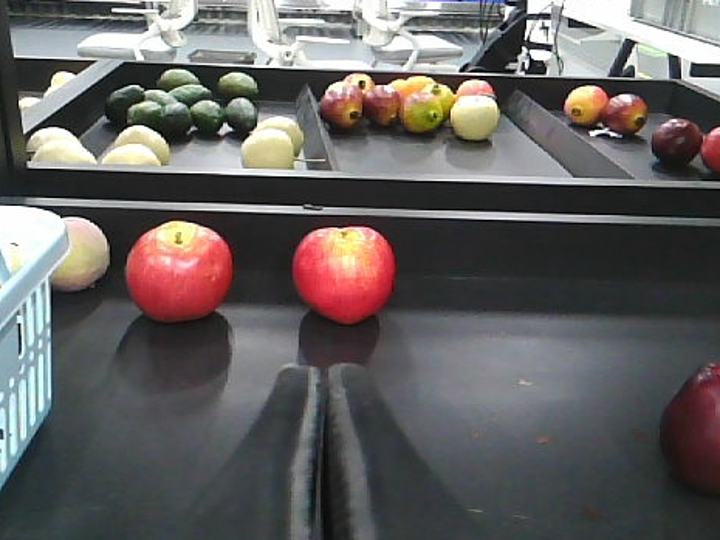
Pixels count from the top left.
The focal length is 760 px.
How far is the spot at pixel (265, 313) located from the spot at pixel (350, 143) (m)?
~0.61 m
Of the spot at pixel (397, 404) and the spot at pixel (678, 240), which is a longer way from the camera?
The spot at pixel (678, 240), by depth.
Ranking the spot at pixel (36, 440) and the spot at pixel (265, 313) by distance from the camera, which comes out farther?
The spot at pixel (265, 313), it's more distant.
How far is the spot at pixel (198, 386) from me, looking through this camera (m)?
I'd say 0.63 m.
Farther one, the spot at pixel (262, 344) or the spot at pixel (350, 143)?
The spot at pixel (350, 143) is the farther one.
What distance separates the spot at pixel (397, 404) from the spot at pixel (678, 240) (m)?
About 0.40 m.
